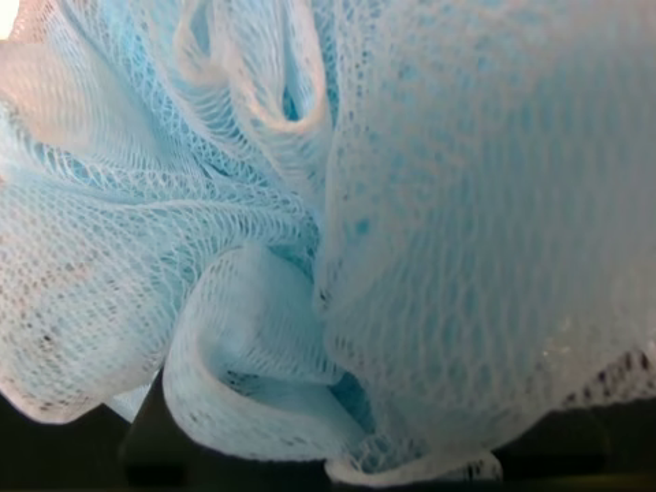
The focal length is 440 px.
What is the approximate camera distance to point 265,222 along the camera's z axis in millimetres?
90

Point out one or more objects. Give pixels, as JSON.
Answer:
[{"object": "pouf", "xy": [414, 205]}]

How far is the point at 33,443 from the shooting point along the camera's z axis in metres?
0.265

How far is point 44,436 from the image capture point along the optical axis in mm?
266

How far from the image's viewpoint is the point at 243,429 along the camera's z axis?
0.072 meters
